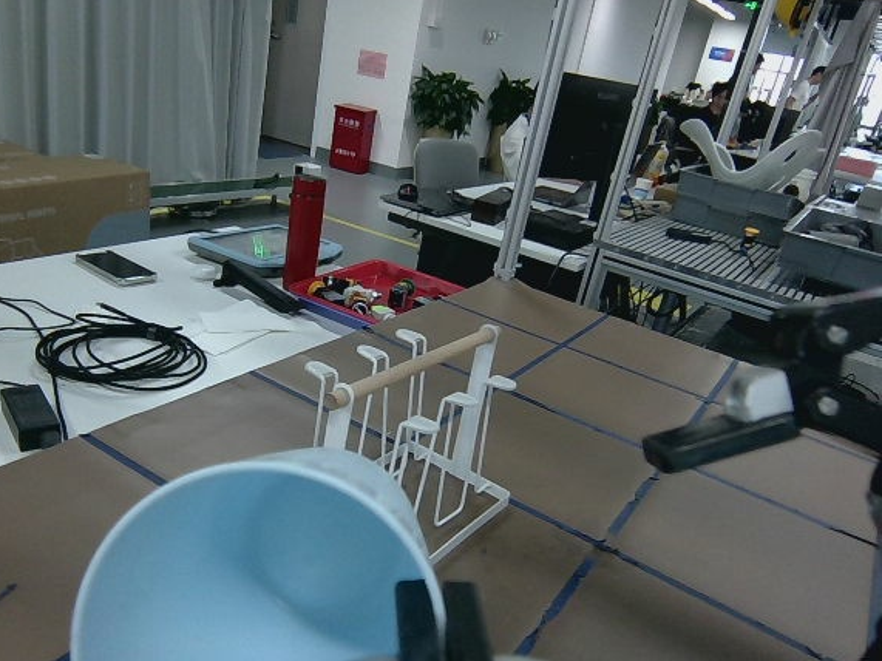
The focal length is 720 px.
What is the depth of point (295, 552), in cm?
21.9
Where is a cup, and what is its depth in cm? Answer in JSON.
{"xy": [249, 575], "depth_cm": 21.1}
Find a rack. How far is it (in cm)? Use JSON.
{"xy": [451, 493], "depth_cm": 74.1}
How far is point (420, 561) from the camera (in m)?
0.152
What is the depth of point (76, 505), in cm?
63.3
